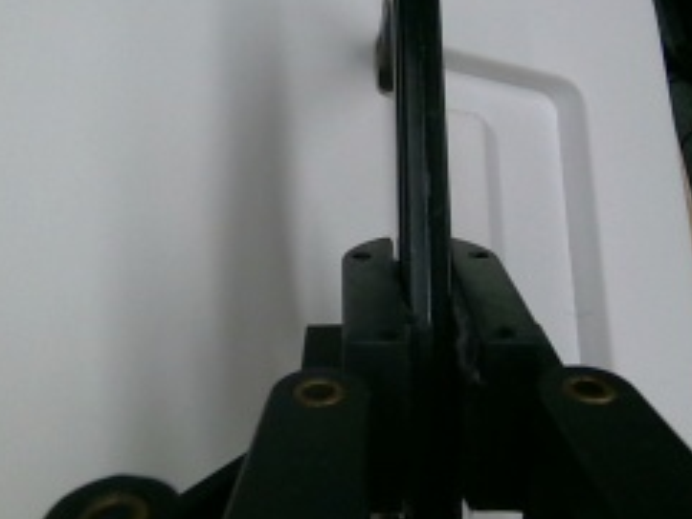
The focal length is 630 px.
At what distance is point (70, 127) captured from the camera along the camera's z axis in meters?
0.168

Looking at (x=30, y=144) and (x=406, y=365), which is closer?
(x=406, y=365)

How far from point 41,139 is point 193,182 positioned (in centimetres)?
4.0

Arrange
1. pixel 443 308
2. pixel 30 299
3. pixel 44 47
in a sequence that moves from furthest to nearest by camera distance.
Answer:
pixel 44 47 > pixel 30 299 > pixel 443 308

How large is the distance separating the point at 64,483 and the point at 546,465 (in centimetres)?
11.0

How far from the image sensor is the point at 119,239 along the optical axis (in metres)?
0.166

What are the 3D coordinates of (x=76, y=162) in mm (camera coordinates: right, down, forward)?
(-72, -26, 166)

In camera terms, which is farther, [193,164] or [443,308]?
[193,164]

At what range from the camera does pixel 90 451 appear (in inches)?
5.62

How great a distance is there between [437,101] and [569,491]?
59mm

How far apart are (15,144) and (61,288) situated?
0.040 metres

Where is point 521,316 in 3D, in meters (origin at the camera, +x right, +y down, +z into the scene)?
(0.023, 0.008, 0.082)

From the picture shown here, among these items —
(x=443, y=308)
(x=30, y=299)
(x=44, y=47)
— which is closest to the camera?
(x=443, y=308)

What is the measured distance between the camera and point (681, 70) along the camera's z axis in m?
1.388

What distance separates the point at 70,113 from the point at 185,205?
0.127 feet

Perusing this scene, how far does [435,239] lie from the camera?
9.2cm

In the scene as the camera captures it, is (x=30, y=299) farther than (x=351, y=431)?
Yes

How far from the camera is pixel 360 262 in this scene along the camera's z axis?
106 mm

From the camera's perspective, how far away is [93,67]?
6.86 inches

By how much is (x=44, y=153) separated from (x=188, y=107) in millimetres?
41

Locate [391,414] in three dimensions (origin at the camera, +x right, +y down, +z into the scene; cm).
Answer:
(0.6, 1.9, 7.8)

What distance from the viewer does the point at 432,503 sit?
84mm

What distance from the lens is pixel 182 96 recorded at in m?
0.182
